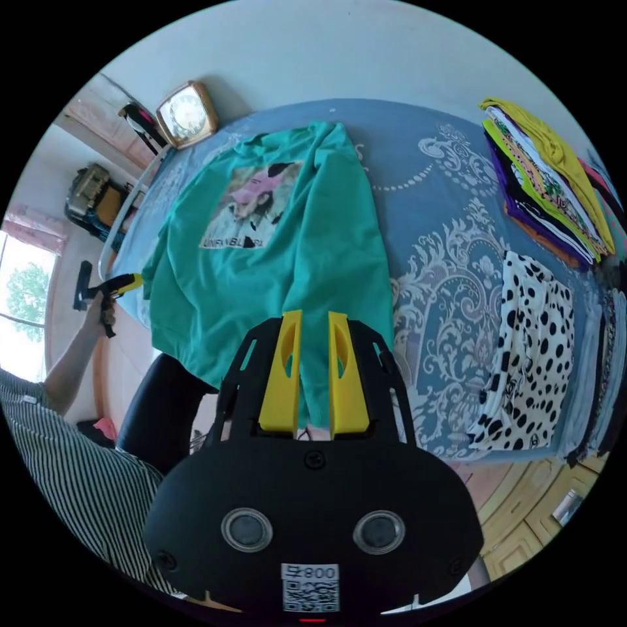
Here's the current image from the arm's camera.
what is the distance from camera to pixel (256, 236) minus the distance to pixel (321, 203)
Answer: approximately 9.3 centimeters
what is the distance from camera to pixel (153, 320) minus the distance to pixel (357, 217)
Answer: approximately 8.0 centimeters
what is the distance from camera to pixel (174, 213) minus the distance to pixel (202, 329)
Answer: approximately 11.2 centimeters
